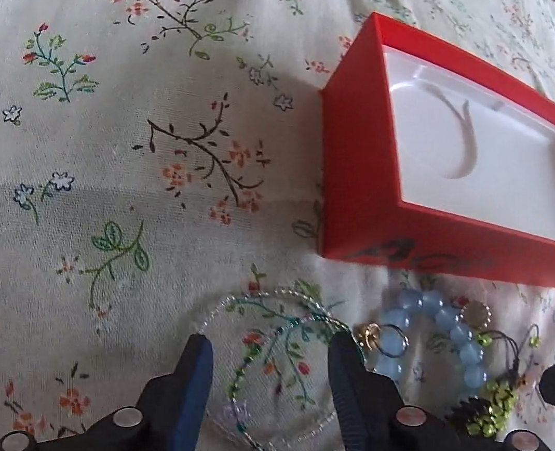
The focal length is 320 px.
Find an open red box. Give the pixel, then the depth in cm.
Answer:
(355, 180), 13.9 cm

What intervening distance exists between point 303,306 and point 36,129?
0.429 ft

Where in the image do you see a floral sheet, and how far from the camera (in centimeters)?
[13, 149], 12.1 centimeters

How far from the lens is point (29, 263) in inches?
4.46

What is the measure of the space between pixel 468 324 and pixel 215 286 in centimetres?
12.6

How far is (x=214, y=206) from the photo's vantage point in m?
0.14

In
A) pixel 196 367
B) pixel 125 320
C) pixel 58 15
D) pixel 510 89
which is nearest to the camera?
pixel 196 367

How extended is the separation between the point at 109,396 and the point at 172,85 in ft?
0.41

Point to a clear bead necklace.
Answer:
(284, 294)

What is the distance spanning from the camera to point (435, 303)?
0.17m

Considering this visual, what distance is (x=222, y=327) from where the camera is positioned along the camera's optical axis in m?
0.14

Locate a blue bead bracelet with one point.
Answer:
[444,315]

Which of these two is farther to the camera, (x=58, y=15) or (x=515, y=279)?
(x=515, y=279)

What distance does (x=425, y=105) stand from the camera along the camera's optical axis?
0.524 ft

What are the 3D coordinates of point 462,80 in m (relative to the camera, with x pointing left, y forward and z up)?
(-0.092, 0.165, 0.073)

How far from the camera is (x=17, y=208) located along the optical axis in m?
0.12

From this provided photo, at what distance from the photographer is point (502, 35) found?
32.2 cm

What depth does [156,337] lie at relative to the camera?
12.5 centimetres

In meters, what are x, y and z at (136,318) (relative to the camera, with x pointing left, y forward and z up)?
(0.050, 0.125, -0.032)

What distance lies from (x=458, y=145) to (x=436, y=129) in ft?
0.04

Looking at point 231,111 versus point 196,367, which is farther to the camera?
point 231,111
